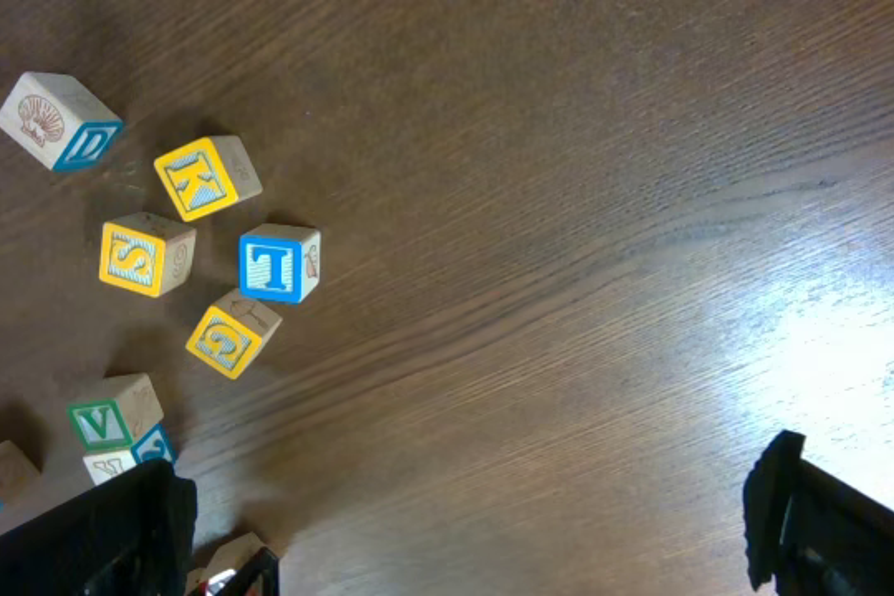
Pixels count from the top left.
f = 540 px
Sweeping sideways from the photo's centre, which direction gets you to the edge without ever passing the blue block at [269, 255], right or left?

right

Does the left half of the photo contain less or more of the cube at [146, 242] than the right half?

more

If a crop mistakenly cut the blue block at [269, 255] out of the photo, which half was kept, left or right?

right

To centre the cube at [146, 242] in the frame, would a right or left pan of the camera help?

left

